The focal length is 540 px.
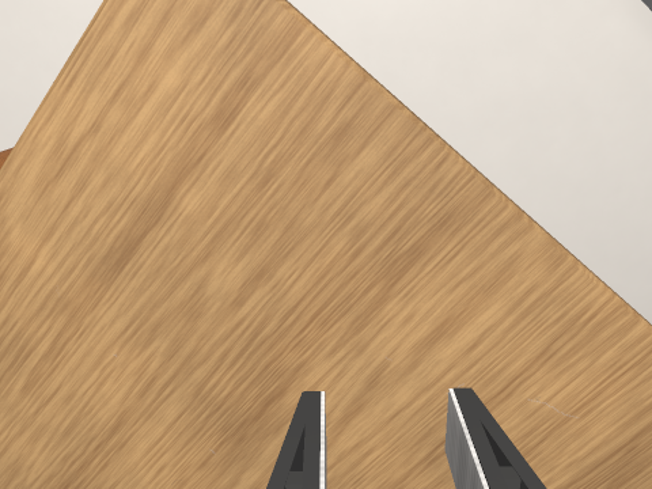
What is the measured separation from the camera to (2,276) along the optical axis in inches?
8.41

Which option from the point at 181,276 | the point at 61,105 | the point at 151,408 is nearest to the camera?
the point at 61,105

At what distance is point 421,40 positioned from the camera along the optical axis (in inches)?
30.47

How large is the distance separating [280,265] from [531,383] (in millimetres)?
116

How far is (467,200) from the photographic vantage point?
0.197 meters

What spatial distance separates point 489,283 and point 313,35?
11.2cm

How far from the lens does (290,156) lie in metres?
0.193

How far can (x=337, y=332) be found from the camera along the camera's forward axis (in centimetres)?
21.8

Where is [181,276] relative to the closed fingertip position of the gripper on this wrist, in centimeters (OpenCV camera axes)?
(-6.9, -2.5, 9.7)

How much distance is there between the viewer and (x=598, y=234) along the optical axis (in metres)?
0.872

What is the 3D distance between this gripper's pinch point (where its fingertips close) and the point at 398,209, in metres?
0.099

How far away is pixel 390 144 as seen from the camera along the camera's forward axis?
0.190 meters

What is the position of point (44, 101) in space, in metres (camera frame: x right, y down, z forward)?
(-0.098, -0.050, 0.189)

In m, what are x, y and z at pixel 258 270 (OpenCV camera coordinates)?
(-0.026, 0.010, 0.209)

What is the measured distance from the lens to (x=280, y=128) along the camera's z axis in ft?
0.620

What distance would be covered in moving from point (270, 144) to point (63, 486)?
0.626 feet

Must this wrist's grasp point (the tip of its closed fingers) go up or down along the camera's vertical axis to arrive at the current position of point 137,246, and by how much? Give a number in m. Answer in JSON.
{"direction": "up", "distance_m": 0.037}

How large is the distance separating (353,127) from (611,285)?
0.864 metres

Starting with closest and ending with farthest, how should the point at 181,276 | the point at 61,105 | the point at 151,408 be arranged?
the point at 61,105 < the point at 181,276 < the point at 151,408

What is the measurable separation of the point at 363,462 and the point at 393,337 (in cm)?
6.6

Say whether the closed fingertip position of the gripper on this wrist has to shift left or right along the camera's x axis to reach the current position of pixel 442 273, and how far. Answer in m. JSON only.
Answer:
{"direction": "right", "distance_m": 0.032}

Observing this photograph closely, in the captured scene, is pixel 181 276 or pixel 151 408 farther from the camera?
pixel 151 408

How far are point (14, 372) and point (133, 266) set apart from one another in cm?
7.6

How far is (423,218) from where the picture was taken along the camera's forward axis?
19.9cm

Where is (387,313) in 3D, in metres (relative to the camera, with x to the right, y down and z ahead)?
(0.025, 0.027, 0.214)

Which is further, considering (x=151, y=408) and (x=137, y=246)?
(x=151, y=408)

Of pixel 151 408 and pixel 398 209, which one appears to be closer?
pixel 398 209
